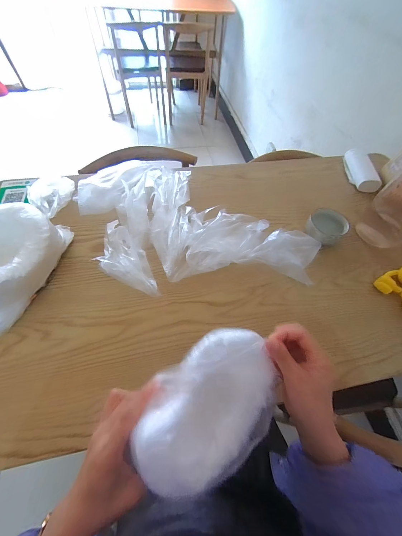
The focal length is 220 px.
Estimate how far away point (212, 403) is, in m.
0.21
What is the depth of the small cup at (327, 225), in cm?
48.4
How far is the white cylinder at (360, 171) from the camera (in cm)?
62.2
